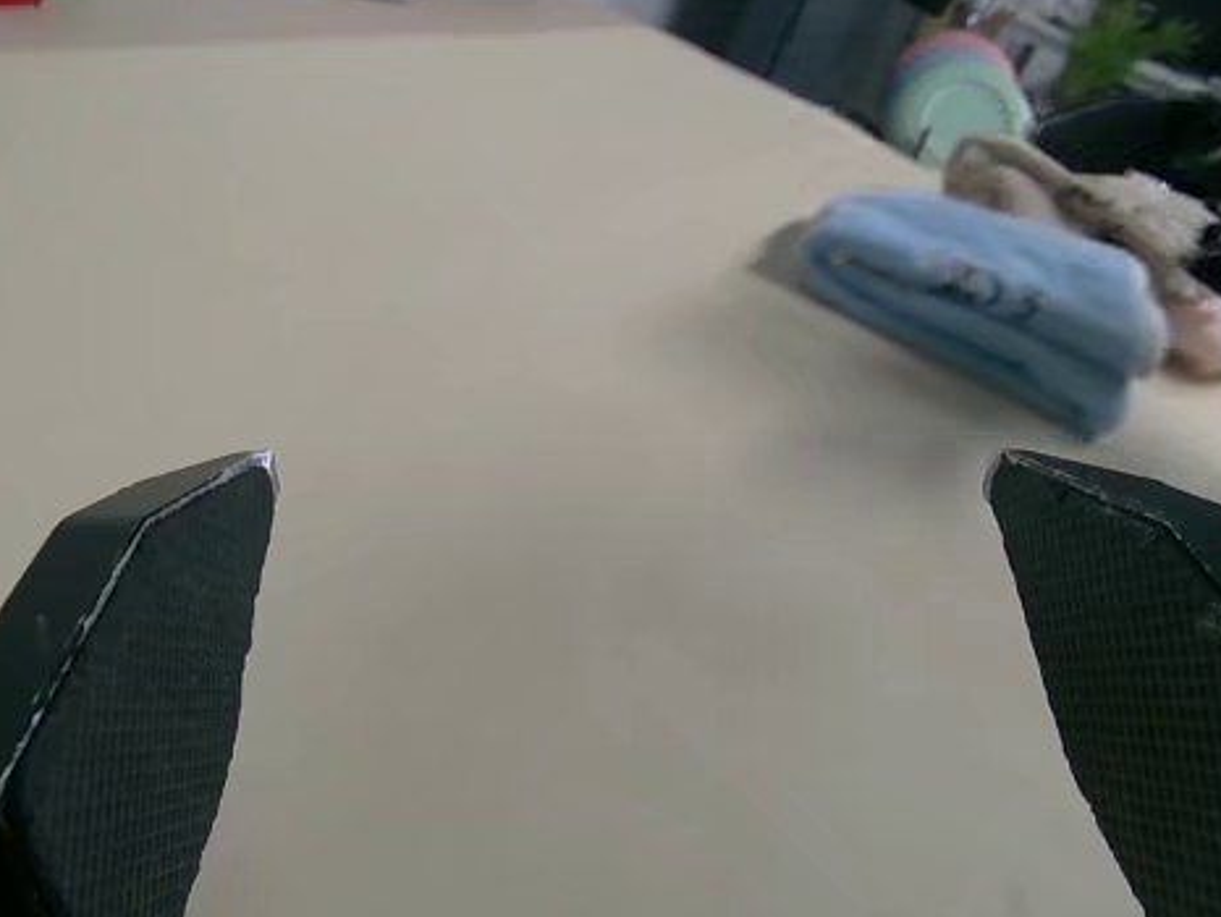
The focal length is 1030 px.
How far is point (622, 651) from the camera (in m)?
0.235
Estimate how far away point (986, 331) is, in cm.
44.6
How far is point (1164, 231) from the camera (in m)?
0.527
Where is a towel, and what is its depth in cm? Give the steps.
Location: (1041, 313)
Edge pixels: (832, 206), (1153, 368)
Apparent size = sqrt((1153 - 832)^2 + (368 - 206)^2) = 360 px
Actual size ≈ 15.3 cm
Distance = focal length * actual size / apparent size = 1030 * 15.3 / 360 = 43.8 cm
